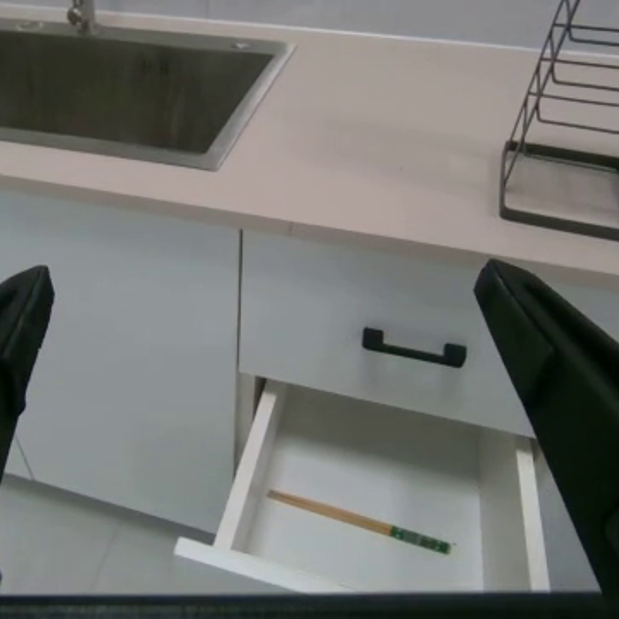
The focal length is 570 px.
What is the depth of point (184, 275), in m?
0.611
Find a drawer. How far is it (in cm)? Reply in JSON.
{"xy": [430, 473], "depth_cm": 78.9}
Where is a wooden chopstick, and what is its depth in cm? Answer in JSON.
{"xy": [373, 525], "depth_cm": 73.6}
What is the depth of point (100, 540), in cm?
104.6
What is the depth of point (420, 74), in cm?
80.8
